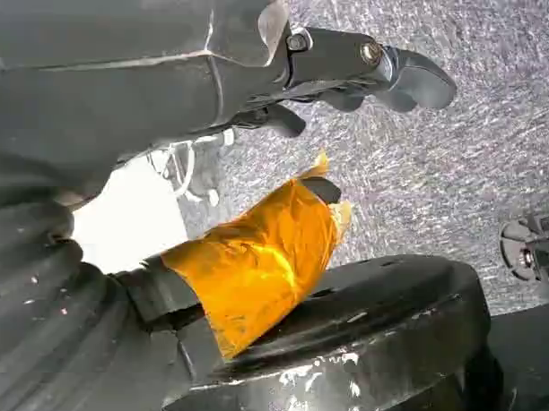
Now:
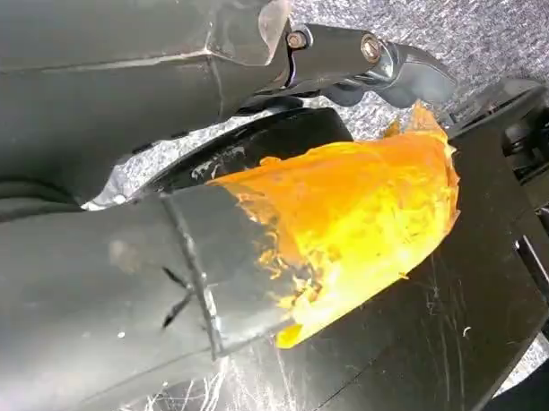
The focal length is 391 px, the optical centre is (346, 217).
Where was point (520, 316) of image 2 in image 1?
out of view
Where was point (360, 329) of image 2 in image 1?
out of view
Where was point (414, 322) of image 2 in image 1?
out of view
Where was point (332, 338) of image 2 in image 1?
out of view
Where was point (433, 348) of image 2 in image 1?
out of view
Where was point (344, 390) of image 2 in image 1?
out of view
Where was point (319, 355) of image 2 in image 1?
out of view
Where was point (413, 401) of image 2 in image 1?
out of view
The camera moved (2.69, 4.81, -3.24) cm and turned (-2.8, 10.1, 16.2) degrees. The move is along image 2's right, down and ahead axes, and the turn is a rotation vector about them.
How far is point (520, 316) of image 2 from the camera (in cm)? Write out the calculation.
Match in image 1: out of view, so can't triangulate
Depth by eye ≈ 15.0 cm
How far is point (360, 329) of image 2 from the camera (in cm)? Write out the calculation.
Match in image 1: out of view, so can't triangulate
Depth by eye ≈ 12.2 cm
